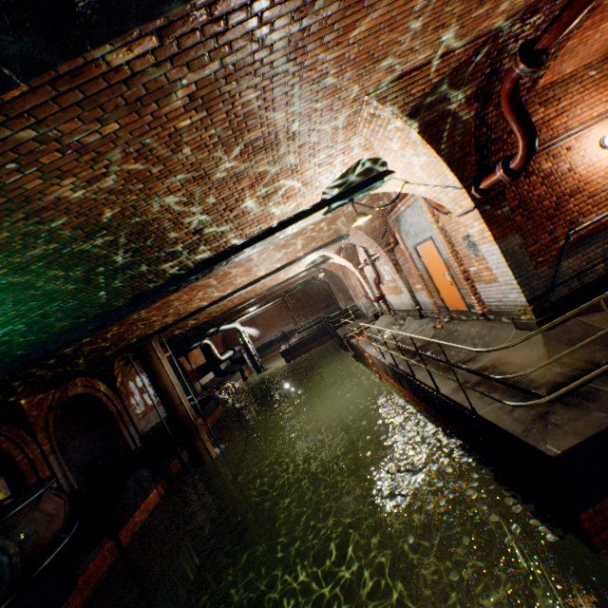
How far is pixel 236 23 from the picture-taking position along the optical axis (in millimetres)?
1835

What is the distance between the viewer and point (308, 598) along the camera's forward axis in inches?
375

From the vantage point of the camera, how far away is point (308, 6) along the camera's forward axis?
2004mm

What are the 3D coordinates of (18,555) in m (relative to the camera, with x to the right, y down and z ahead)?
(-4.65, 4.10, 4.96)

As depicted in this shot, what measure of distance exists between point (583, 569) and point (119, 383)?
17.3 metres

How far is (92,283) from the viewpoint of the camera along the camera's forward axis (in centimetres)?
474

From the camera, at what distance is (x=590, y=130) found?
591cm

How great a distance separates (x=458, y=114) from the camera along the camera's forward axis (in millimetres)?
4691

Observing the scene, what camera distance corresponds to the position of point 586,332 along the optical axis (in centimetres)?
515

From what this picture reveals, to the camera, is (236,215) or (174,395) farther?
(174,395)

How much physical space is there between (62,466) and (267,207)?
12.4 m

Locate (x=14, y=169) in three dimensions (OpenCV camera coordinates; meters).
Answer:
(-2.02, -0.94, 2.12)

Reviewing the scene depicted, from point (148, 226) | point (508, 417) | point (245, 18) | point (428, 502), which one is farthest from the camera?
point (428, 502)

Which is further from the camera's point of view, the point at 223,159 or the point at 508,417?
the point at 508,417

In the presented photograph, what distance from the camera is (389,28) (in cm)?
279

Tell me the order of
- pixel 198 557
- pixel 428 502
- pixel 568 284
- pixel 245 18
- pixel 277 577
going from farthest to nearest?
1. pixel 198 557
2. pixel 277 577
3. pixel 428 502
4. pixel 568 284
5. pixel 245 18

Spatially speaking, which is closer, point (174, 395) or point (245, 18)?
point (245, 18)

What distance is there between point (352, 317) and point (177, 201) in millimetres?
19899

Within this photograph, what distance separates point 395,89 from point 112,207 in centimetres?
370

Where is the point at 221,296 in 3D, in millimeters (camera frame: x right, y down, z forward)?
(-2906, -252, 10750)

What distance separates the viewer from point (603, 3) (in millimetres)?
4492

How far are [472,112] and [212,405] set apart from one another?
20.2 metres

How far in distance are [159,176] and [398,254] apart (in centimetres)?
881
